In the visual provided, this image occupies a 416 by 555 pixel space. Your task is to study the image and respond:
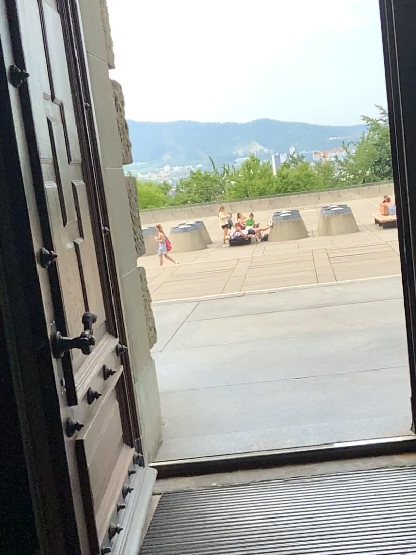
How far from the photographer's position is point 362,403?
4.42 metres

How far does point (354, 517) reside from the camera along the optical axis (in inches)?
125

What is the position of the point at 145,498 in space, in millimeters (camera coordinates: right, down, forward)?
(-276, 978, 3593)

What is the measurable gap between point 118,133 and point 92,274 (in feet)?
3.42

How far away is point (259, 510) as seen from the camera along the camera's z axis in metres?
3.36

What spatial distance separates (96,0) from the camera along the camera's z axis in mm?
4083

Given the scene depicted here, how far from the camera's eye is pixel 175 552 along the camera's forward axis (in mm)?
3085

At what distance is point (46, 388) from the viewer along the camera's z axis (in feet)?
7.88

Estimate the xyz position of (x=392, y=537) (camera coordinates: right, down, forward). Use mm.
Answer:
(684, 964, 2950)

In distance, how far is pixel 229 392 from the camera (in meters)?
4.94

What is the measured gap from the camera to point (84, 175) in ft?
11.4

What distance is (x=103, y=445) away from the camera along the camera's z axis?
10.3 ft

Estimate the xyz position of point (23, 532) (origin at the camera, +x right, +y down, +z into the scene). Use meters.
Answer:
(-0.72, 1.00, 3.22)
